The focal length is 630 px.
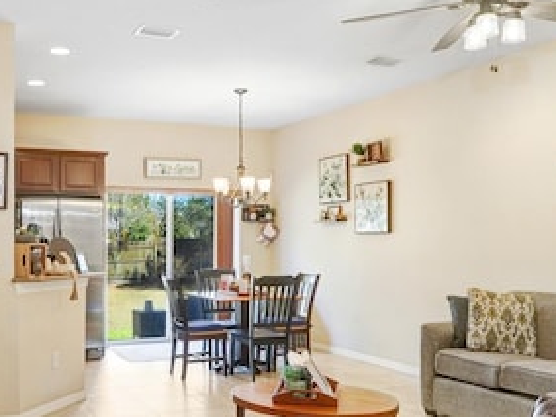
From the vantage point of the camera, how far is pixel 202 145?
8.29 metres

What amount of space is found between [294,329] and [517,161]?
249 cm

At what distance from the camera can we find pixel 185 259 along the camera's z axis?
833cm

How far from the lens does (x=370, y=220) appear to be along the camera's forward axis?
23.4 ft

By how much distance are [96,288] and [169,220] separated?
169 centimetres

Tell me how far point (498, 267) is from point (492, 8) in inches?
112

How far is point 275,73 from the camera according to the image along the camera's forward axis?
5.98 meters

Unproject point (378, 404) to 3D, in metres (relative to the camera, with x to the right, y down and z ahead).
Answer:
(0.50, 1.02, 3.36)

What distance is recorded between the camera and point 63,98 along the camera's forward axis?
6.51 metres

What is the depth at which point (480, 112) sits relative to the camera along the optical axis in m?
5.97

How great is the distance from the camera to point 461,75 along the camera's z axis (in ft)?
20.3

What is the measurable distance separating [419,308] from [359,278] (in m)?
0.94

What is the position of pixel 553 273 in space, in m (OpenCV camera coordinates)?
(2.11, 0.52, 5.36)

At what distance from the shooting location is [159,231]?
26.9ft

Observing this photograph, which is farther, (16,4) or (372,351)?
(372,351)

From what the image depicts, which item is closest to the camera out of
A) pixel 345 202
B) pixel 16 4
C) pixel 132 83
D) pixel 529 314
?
pixel 16 4

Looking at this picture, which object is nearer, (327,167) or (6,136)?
(6,136)

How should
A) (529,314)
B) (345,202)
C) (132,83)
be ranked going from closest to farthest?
(529,314) < (132,83) < (345,202)

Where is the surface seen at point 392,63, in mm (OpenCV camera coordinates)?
(955, -1252, 5813)

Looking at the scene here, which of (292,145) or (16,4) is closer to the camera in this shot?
(16,4)

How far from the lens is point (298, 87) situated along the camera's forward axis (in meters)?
6.51

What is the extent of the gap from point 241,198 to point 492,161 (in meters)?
2.63

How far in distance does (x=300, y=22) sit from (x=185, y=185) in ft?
12.7
